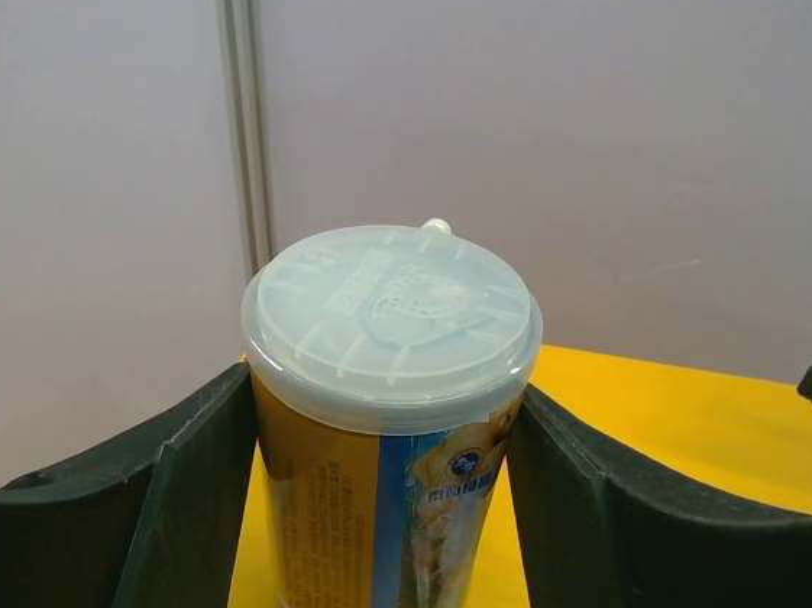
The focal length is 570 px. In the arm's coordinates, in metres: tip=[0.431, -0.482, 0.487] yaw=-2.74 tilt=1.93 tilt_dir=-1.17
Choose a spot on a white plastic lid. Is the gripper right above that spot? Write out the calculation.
White plastic lid: pixel (401, 330)
Going straight down, the gripper lands at: (383, 383)
Offset right in the image ≈ 0.005 m
Offset up in the image ≈ -0.025 m (as if seen from straight overhead; perspective puts the point's pixel above the landing spot)
Image right, in the arm's axes = (cos(yaw), sin(yaw)) = (cos(-2.74), sin(-2.74)) = (-0.920, -0.391)
Image up, in the arm's axes = (-sin(yaw), cos(yaw)) = (0.391, -0.920)
Move = offset right × image right + offset up × image up = 0.005 × (-0.920, -0.391) + (-0.025) × (0.391, -0.920) = (-0.014, 0.021) m
New position = tip + move = (0.431, -0.482) + (-0.014, 0.021) = (0.417, -0.461) m
Distance to move = √((-0.014)² + 0.021²) = 0.025 m
Lined up (within 0.02 m)? 0.025 ≥ 0.02, so no
